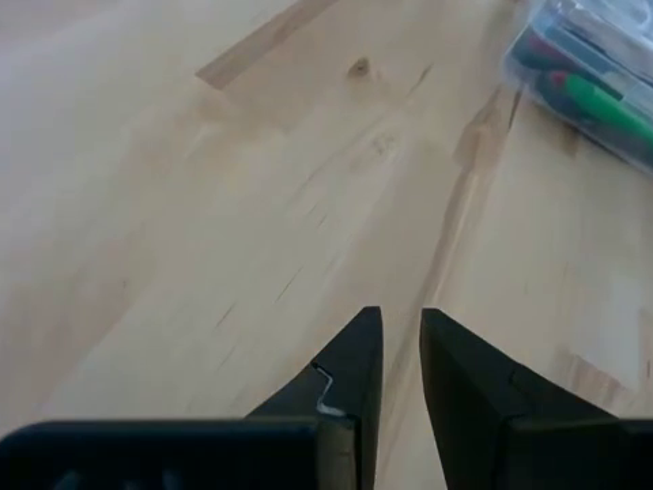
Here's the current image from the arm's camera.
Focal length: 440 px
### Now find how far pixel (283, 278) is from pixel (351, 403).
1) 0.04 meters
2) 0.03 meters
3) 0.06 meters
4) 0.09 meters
4

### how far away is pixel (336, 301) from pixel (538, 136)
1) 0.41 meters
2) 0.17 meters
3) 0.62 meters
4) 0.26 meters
2

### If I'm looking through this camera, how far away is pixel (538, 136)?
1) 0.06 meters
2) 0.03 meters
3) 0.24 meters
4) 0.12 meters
3

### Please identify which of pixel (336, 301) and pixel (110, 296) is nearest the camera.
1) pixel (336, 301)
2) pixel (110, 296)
2

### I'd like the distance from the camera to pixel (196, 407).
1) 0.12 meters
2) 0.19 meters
1

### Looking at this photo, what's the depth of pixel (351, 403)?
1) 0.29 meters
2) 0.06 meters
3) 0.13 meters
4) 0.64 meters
2

